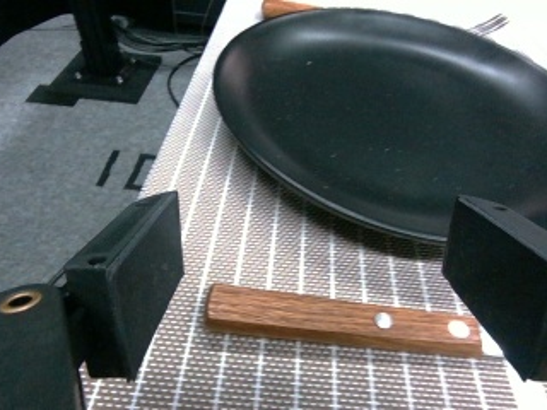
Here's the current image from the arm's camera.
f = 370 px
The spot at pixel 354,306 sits 12.9cm from the camera.
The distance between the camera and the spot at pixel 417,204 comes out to 17.4cm.
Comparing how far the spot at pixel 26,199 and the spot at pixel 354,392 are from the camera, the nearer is the spot at pixel 354,392.
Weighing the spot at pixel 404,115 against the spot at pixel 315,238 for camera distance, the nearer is the spot at pixel 315,238.
